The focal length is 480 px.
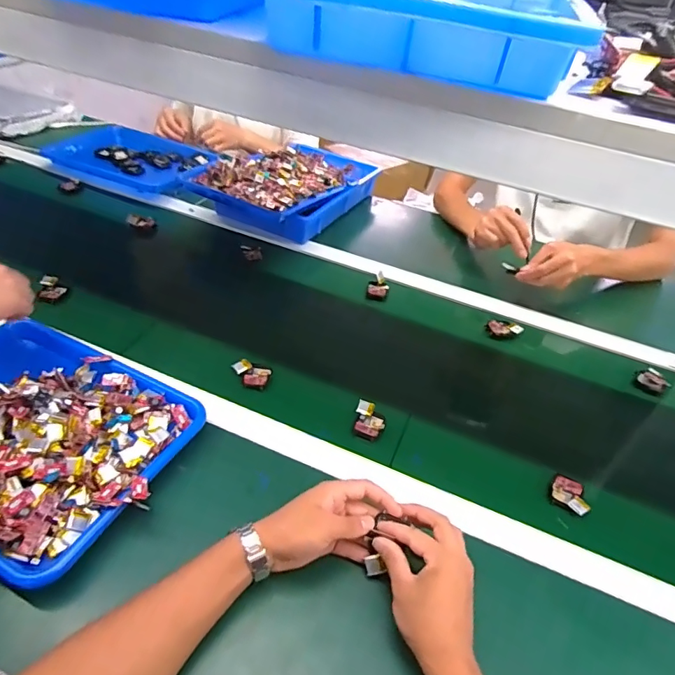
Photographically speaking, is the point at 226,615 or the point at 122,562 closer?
the point at 226,615

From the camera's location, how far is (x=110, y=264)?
0.899 meters

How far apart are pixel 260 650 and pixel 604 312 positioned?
85.8cm

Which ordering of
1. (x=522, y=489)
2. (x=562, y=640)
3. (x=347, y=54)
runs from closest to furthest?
(x=347, y=54), (x=562, y=640), (x=522, y=489)

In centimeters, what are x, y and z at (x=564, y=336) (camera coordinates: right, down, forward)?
(39.8, -0.2, 83.7)

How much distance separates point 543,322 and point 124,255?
78.2cm

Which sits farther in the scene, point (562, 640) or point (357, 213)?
point (357, 213)

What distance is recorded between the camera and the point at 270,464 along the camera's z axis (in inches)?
23.61

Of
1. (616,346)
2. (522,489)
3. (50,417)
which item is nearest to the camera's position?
(50,417)

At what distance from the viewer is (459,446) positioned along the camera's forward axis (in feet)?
2.022

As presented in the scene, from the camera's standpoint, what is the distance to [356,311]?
0.843 metres

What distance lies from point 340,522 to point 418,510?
78 millimetres

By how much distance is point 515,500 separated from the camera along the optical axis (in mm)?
585

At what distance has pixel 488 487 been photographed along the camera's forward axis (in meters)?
0.594

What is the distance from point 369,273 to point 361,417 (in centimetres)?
31.9

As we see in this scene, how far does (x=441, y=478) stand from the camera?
0.599 meters

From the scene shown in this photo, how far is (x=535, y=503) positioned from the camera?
0.579m

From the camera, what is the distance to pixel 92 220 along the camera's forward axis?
2.739ft

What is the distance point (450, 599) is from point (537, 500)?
0.239 metres

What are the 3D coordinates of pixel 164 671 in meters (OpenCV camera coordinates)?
(-0.138, 0.268, 0.378)

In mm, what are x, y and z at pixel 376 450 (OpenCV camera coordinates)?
(50, 142, 598)

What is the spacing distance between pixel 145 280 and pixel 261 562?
0.703m

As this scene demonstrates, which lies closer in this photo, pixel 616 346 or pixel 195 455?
pixel 195 455
